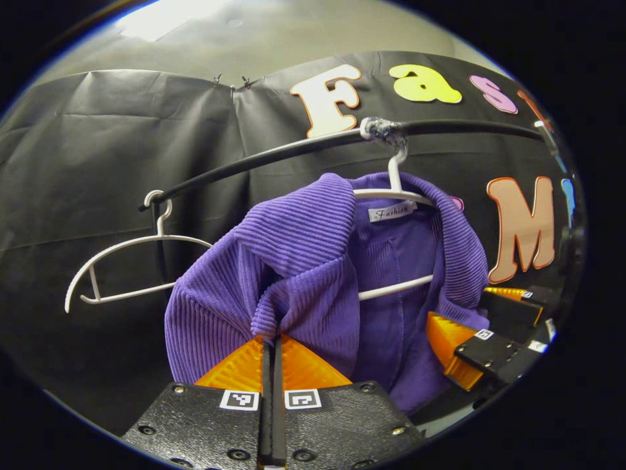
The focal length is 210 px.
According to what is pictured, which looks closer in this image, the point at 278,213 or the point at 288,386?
the point at 288,386

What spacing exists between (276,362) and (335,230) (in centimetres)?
9.4

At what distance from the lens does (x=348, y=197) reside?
14.2 cm

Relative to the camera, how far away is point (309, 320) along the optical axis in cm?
12.6

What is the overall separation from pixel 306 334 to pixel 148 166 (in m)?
0.56

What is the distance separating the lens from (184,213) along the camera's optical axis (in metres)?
0.47

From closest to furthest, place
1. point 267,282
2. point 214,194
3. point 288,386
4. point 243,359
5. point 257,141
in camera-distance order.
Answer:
point 288,386
point 243,359
point 267,282
point 214,194
point 257,141

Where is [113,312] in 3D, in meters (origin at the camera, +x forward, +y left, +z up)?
(0.267, 0.423, -0.197)

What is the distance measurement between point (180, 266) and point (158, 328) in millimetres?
196

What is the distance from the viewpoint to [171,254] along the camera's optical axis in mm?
419

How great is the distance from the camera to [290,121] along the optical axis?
0.65 metres

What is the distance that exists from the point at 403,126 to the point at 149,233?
1.715 ft

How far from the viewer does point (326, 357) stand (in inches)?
5.13

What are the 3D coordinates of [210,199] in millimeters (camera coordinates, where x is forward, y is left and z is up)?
(540, 292, 119)

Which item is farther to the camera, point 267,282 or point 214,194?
point 214,194

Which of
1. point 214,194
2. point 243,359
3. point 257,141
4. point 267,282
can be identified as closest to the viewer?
point 243,359

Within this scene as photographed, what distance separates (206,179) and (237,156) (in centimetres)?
51.4

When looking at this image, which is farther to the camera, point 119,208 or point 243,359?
point 119,208

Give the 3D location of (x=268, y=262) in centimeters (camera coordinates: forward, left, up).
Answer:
(11.6, 2.5, -1.8)

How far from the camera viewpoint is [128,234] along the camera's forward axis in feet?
1.06

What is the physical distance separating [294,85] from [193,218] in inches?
27.61

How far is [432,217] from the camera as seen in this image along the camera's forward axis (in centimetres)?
19.8

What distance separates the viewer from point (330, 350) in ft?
0.43
